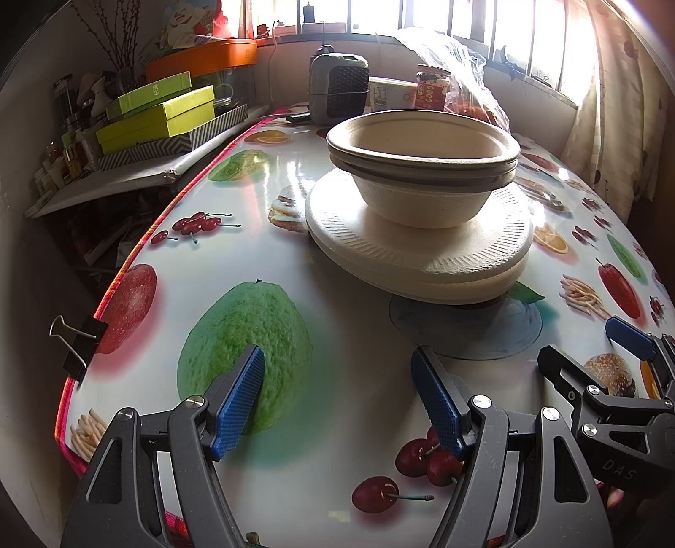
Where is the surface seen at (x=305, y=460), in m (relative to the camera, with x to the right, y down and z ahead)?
(-0.013, 0.076, 0.091)

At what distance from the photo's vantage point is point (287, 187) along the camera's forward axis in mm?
234

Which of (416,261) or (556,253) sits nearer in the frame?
(416,261)

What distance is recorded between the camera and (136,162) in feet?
1.20

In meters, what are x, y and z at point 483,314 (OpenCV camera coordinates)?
(0.090, 0.019, 0.139)

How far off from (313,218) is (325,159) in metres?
0.15

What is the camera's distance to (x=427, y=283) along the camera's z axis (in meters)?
0.13

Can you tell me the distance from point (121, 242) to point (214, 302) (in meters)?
0.63

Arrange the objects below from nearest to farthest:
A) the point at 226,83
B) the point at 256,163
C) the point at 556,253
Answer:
1. the point at 556,253
2. the point at 256,163
3. the point at 226,83

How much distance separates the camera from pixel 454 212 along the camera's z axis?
13.7 cm

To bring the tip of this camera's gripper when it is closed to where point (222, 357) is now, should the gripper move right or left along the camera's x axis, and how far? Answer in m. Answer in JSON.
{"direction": "left", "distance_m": 0.059}

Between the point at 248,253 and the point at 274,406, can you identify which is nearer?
the point at 274,406

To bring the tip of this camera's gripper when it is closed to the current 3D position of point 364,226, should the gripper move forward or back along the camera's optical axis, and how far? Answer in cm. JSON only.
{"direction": "forward", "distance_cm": 4.0}

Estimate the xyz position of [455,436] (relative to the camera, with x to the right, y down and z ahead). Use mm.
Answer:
(35, 46, 61)

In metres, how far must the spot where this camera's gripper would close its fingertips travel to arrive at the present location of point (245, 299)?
0.06

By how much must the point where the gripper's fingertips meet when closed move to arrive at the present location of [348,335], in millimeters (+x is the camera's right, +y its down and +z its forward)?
(7, -8, 2)

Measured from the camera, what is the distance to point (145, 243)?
0.606 feet

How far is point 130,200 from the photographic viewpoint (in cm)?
62.5

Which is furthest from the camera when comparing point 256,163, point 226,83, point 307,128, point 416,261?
point 226,83

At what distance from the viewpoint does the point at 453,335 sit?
0.13 m

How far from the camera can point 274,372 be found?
0.390 ft

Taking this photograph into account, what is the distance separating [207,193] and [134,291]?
129mm

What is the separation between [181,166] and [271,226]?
26.8 cm

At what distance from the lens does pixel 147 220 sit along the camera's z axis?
1.885 feet

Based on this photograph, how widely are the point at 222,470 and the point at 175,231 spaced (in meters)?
0.19

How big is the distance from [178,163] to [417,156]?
0.35m
